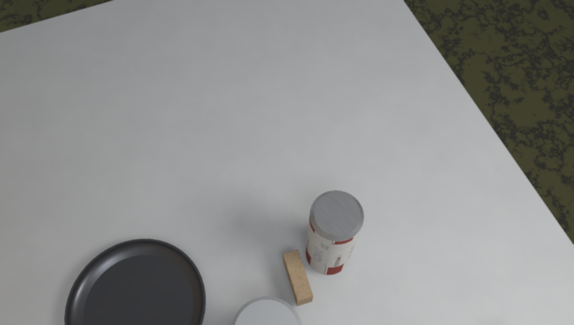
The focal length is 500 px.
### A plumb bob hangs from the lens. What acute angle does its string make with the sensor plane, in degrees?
63

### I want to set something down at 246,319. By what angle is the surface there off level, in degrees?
0

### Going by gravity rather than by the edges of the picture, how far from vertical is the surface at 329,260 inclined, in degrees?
0

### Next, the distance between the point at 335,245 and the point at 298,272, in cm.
9.2

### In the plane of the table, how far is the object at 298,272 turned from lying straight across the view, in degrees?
73

